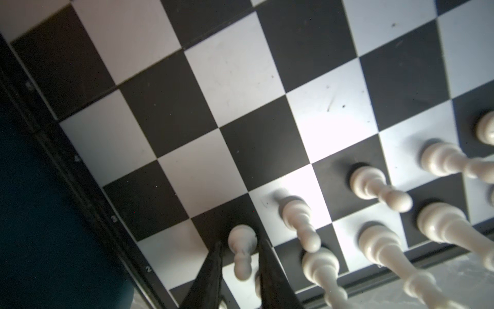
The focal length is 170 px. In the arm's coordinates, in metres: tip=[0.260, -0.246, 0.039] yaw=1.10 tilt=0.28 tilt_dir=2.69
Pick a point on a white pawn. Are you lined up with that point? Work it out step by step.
White pawn: at (369, 187)
Spot straight below the gripper: (239, 251)
Gap right in the picture ≈ 0.062 m
Gap up in the picture ≈ 0.037 m
Picture right, in the arm's axes = (cos(yaw), sin(yaw)) = (cos(1.10), sin(1.10)) = (0.454, 0.891)
Picture up, in the arm's axes = (-sin(yaw), cos(yaw)) = (-0.891, 0.454)
Move = gap right · picture right + gap up · picture up = 0.062 · (0.454, 0.891) + 0.037 · (-0.891, 0.454) = (-0.005, 0.072) m
New position = tip + move = (0.260, -0.246) + (-0.005, 0.072) = (0.255, -0.174) m
Length of the move = √((-0.005)² + 0.072²) = 0.072 m
Lined up (within 0.02 m)? 0.072 ≥ 0.02, so no
